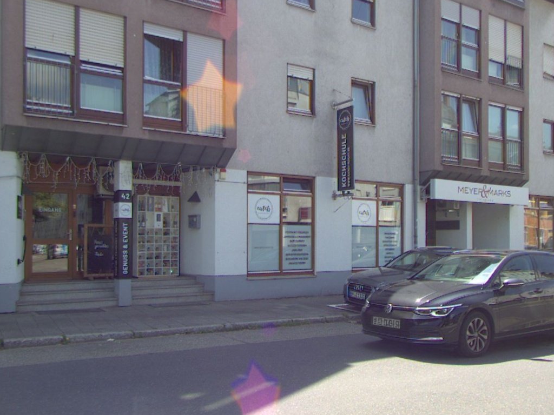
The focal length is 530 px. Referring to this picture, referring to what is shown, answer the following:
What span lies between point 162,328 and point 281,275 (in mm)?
5344

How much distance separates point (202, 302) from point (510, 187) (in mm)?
12503

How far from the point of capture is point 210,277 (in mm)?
12841

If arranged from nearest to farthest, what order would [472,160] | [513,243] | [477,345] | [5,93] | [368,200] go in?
[477,345]
[5,93]
[368,200]
[472,160]
[513,243]

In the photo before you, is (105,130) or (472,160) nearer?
(105,130)

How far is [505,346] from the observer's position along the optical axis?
755 cm

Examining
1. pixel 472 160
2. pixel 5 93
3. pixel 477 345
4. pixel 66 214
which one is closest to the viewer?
pixel 477 345

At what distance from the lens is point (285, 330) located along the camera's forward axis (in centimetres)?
886

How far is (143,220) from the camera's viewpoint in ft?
43.1

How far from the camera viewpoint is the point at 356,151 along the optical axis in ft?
51.5

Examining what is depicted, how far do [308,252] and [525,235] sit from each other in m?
13.0

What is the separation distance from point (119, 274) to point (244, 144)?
4408 mm

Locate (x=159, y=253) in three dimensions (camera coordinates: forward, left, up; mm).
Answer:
(13088, 2928, -1108)

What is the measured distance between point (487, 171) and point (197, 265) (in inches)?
421

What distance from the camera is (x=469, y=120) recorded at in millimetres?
18169

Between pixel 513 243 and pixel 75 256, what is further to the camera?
pixel 513 243

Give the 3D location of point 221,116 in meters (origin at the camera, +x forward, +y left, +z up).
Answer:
(12.53, 1.31, 2.02)

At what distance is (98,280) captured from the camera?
11916mm

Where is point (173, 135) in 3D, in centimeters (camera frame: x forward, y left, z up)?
(1178, 231, 151)

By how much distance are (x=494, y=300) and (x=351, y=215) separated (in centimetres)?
806

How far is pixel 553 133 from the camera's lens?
21.7 meters

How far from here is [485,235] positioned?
66.1 ft

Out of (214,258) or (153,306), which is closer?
(153,306)
